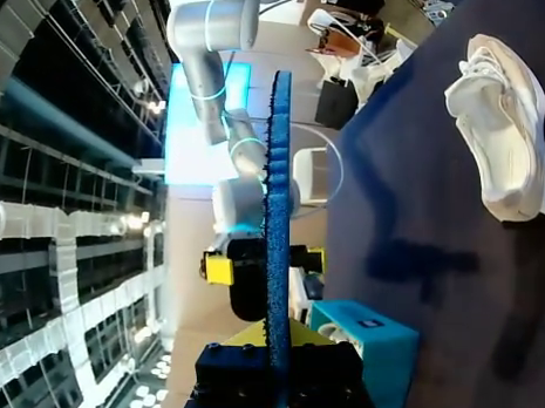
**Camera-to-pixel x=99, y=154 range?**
Pixel x=99, y=154 sits about 459.5 cm away.

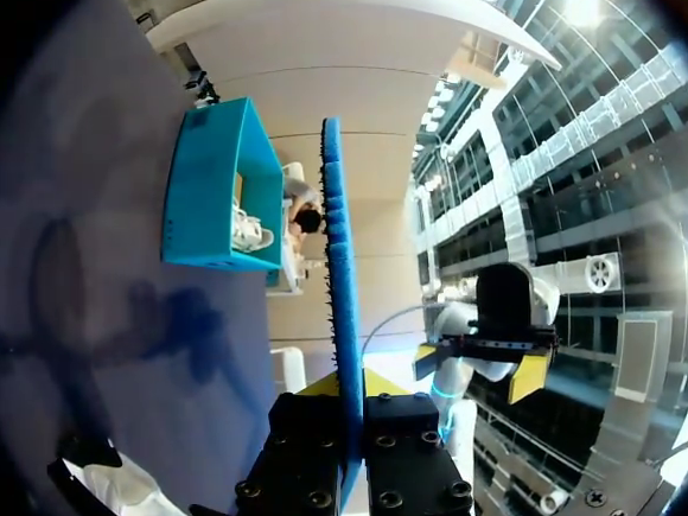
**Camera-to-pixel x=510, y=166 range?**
Pixel x=510, y=166 sits about 367.2 cm away.

